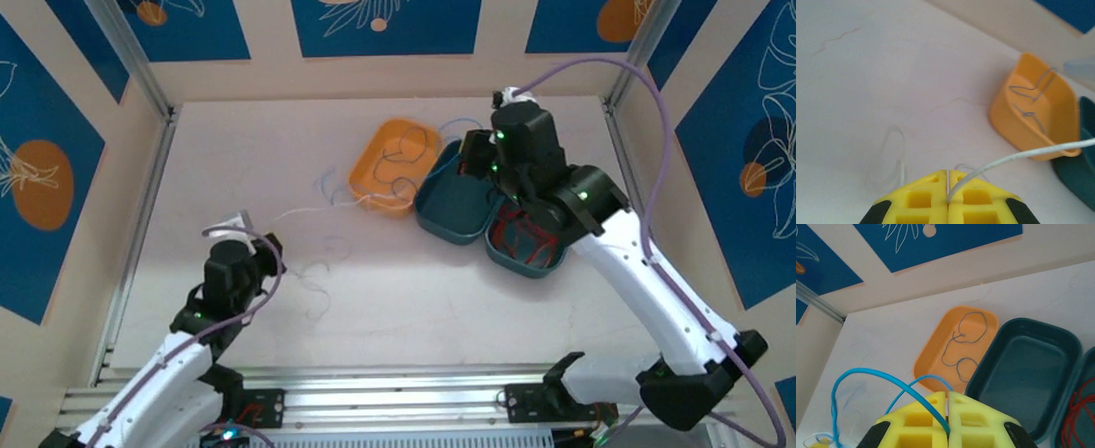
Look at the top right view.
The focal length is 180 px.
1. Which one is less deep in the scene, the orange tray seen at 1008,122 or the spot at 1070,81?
orange tray seen at 1008,122
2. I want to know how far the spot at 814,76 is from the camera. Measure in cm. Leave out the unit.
23.2
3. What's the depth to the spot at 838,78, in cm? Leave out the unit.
24.6
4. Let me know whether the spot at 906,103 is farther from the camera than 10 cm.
yes
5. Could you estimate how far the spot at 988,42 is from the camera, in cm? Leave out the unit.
51.1
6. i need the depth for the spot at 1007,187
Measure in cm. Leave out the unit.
27.5
